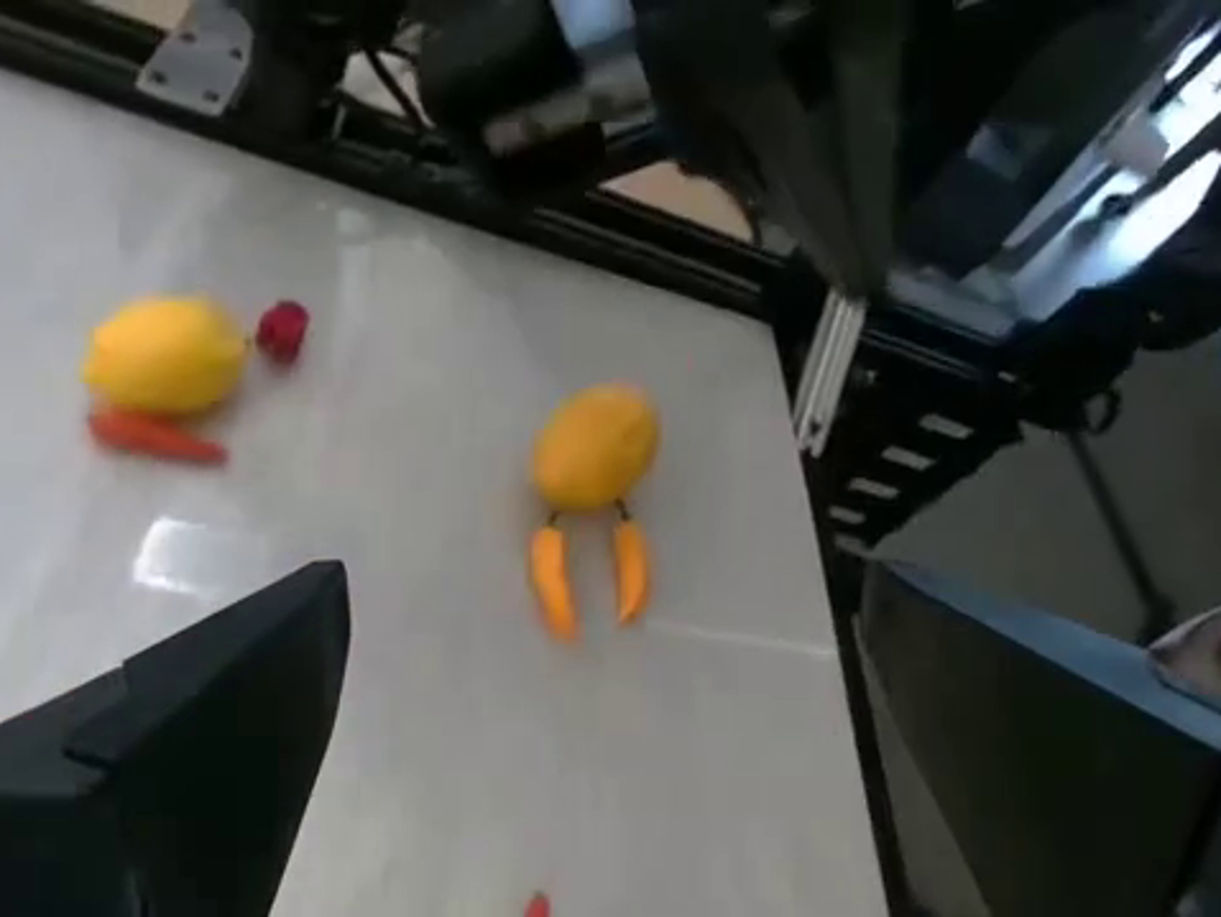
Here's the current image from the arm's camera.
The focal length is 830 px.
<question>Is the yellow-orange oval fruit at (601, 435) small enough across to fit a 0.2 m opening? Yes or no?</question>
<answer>Yes</answer>
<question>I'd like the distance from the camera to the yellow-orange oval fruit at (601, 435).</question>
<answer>About 39.8 cm</answer>
